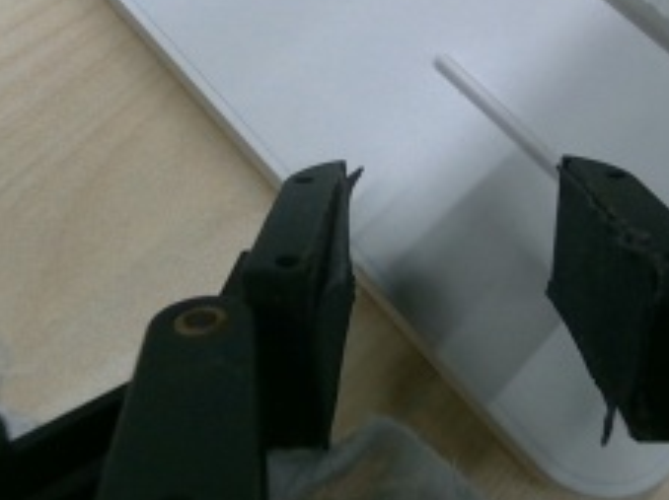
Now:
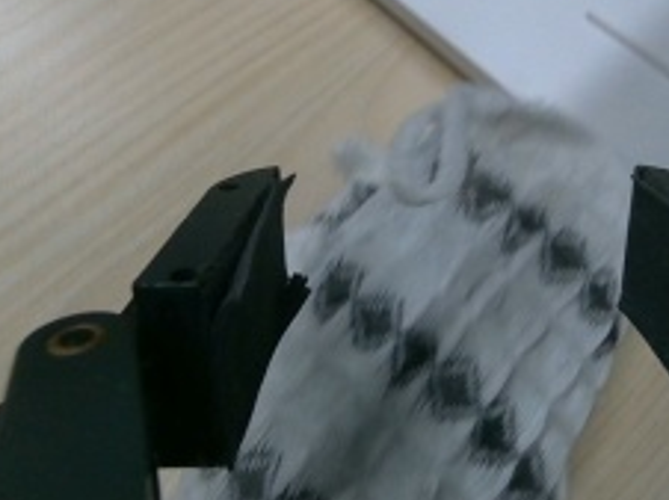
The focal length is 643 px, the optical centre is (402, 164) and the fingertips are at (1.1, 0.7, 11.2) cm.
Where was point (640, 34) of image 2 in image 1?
[516, 96]
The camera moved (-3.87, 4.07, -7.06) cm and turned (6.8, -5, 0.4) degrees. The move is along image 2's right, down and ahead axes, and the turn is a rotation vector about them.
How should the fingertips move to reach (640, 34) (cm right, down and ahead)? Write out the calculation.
Match in image 1: (516, 96)
Lens distortion: small
Corrected for the turn = (516, 96) rotated by (-6.8, 5, -0.4) degrees = (574, 171)
Shift in y = 171 − 34 = 137 px
Pixels from centre = 171 − 164 = 7 px
Depth = (focal length × move down − pixels from centre × move ahead) / shift = (643 × 4.07 − 7 × (-7.06)) / 137 = (2617.01 − (-49.42)) / 137 = 2666.43 / 137 = 19.5 cm
Right of the camera = (x − centre x) × depth / focal length = (640 − 402) × 19.5 / 643 = 7.2 cm
Down from the camera = (y − centre y) × depth / focal length = (34 − 164) × 19.5 / 643 = -3.9 cm
From the fingertips = (right, down, depth) − fingertips = (7.2, -3.9, 19.5) − (1.1, 0.7, 11.2) = (6.1, -4.6, 8.3) cm
Between the fingers? no
